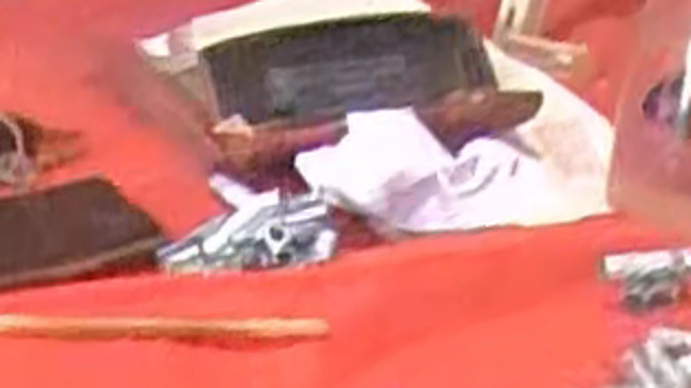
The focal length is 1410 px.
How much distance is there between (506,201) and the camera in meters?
0.652

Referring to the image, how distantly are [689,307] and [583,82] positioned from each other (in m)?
0.265

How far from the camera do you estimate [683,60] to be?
65.6 centimetres

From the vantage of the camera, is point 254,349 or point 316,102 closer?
point 254,349

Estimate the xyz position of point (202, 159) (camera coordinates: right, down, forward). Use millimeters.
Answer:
(-72, -17, 706)

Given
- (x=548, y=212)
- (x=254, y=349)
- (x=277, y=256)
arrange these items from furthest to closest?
1. (x=548, y=212)
2. (x=277, y=256)
3. (x=254, y=349)

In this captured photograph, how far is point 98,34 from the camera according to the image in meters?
0.796

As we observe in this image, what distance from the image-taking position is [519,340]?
59.0 centimetres

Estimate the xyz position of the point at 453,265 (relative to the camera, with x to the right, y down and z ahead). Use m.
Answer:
(0.045, 0.030, 0.596)

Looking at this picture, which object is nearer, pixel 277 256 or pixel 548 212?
pixel 277 256

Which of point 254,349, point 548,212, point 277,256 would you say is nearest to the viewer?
point 254,349

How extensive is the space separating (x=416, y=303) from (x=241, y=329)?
0.077 metres

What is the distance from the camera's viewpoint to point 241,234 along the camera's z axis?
0.600 m

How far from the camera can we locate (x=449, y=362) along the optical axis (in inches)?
22.15

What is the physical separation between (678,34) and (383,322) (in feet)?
0.748

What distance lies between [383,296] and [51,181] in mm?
206

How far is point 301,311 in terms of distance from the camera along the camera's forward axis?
542 mm

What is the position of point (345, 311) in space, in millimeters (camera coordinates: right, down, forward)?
(0, 46, 548)

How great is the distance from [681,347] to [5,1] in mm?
434

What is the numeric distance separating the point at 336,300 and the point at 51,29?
32.4 centimetres

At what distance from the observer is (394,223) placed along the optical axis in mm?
643

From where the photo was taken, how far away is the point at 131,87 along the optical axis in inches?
31.37
